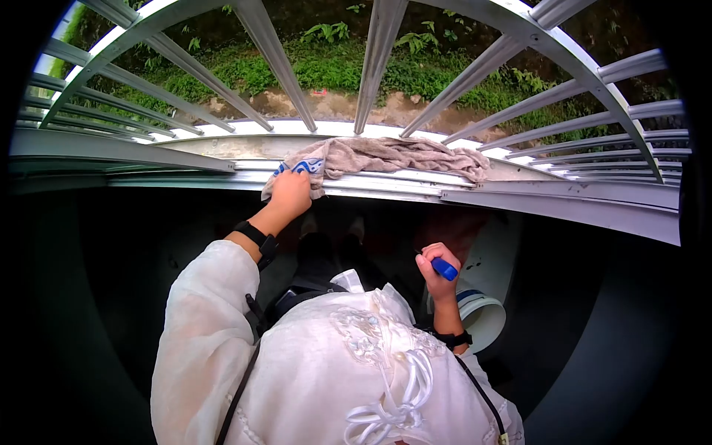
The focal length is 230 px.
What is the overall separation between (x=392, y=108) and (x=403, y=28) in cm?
85.0

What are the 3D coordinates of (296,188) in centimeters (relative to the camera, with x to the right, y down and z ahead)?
(-9.9, -4.4, 40.4)

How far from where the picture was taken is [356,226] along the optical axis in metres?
1.201

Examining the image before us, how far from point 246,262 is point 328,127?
372 millimetres

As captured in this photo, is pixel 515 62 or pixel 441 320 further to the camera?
pixel 515 62

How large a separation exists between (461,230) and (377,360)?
106.5 cm

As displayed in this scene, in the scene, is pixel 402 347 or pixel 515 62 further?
pixel 515 62

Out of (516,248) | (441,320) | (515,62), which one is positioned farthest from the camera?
(515,62)

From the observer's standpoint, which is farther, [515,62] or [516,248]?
[515,62]

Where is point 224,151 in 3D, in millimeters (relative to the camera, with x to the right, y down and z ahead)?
(-332, -160, 516)

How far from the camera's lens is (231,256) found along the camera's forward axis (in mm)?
277

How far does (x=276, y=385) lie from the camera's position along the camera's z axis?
0.453 ft

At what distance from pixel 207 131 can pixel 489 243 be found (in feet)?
4.519

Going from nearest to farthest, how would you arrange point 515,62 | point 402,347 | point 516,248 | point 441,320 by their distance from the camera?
point 402,347
point 441,320
point 516,248
point 515,62

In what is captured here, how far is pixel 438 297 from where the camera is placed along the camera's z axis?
349 mm

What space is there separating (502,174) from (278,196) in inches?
23.41

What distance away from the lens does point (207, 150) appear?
0.515m

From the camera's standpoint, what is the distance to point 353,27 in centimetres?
158.7

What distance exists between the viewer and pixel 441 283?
1.114ft

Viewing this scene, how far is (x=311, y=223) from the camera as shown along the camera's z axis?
1.229 m

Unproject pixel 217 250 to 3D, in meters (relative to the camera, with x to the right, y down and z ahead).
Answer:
(-0.186, 0.052, 0.275)

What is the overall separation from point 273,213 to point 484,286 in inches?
51.38

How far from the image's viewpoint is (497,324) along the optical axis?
885 mm
